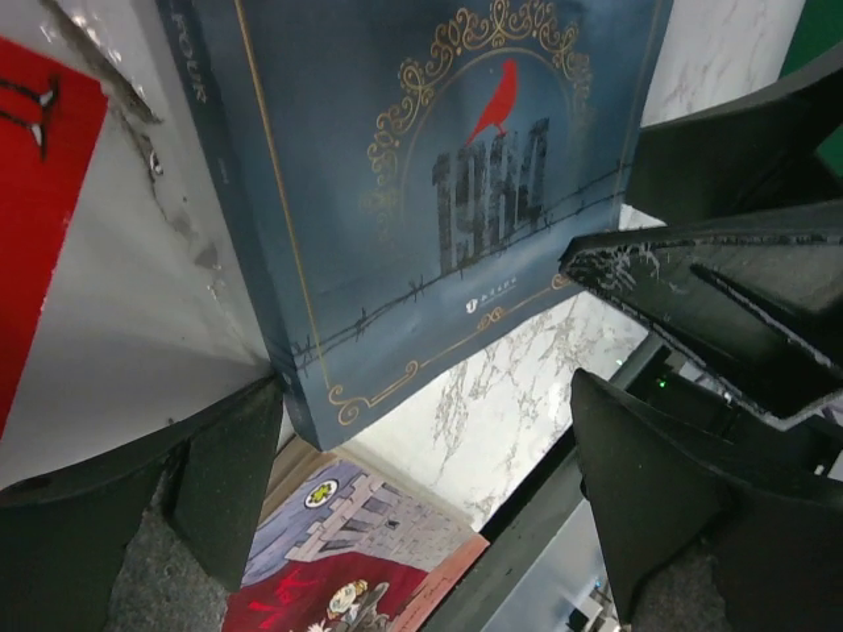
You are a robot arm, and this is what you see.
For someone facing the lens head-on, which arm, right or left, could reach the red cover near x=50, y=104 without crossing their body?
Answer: Right.
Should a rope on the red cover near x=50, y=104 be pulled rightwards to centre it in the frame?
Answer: Yes.
